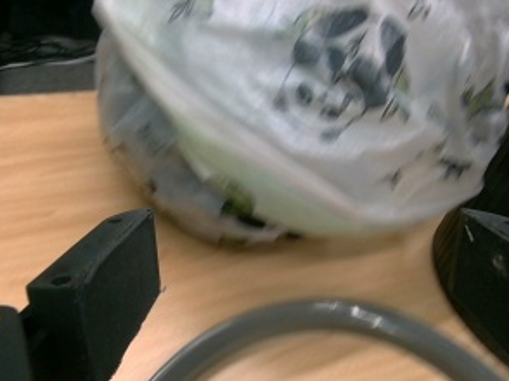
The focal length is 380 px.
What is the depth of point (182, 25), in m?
0.185
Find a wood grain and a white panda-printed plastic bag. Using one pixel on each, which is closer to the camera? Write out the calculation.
Wood grain: at (14, 180), depth ≈ 30.2 cm
White panda-printed plastic bag: at (309, 113), depth ≈ 18.2 cm
Comparison: 18.2 < 30.2
Closer to the camera: white panda-printed plastic bag
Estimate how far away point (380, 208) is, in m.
0.204
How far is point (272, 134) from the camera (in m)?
0.184
